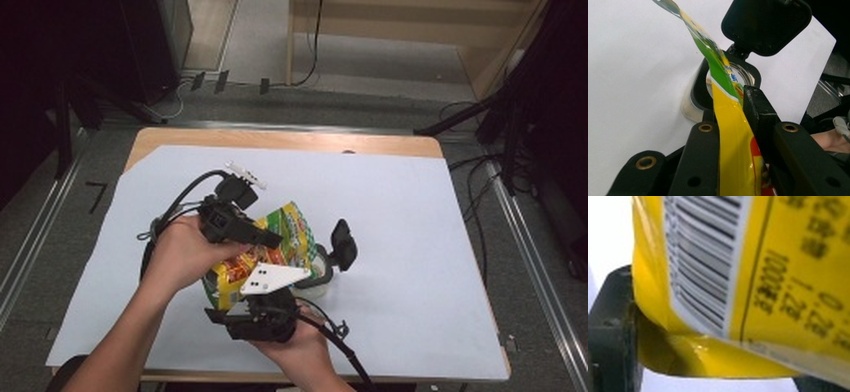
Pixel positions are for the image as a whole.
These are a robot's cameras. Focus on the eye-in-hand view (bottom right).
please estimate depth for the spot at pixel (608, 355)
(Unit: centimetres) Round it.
8 cm

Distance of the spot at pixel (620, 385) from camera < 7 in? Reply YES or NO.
YES

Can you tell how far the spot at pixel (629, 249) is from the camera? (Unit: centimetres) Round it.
29 cm

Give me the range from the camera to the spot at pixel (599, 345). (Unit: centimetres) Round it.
8 cm

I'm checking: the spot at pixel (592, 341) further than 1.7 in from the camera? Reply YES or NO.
YES

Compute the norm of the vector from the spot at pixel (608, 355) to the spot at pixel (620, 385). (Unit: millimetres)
7 mm

